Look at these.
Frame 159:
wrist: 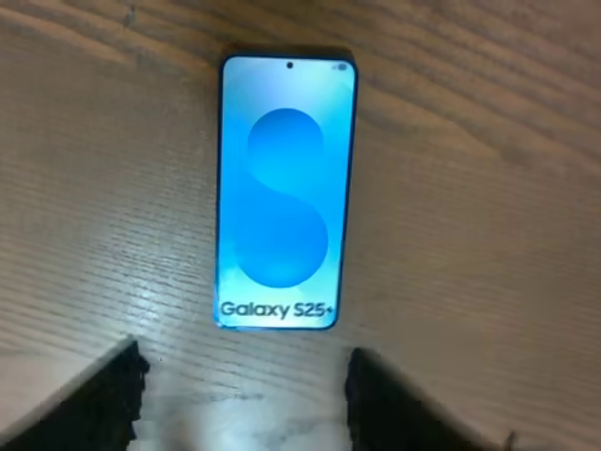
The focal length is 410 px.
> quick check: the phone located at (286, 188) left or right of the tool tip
Right.
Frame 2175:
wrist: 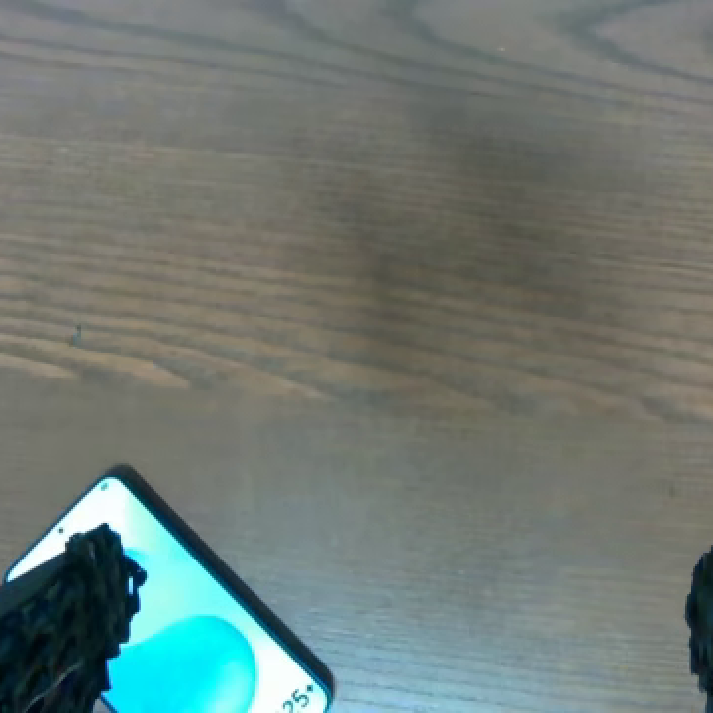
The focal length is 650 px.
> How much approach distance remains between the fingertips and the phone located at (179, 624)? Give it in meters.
Around 0.145 m.
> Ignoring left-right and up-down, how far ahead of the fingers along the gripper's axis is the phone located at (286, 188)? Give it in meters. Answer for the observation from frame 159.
Around 0.146 m.
